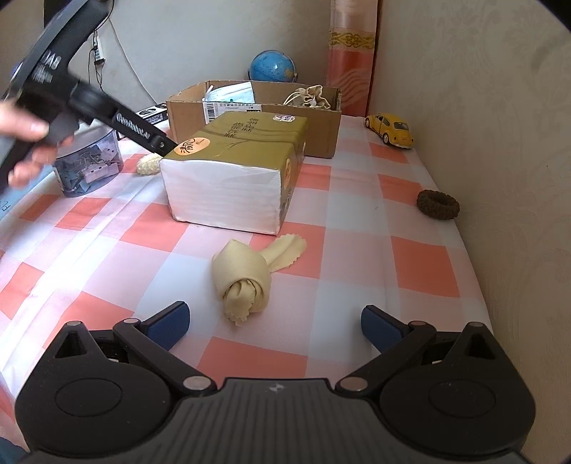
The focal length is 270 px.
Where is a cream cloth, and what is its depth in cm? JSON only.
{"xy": [241, 271], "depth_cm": 14.2}
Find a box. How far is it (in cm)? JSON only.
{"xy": [189, 113], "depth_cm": 30.1}
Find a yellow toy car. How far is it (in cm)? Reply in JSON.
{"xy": [393, 131], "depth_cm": 35.5}
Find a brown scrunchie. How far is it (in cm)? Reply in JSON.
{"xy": [437, 205], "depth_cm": 22.6}
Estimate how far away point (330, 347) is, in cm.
13.9
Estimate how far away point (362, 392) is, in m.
0.053
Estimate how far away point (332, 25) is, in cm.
62.6
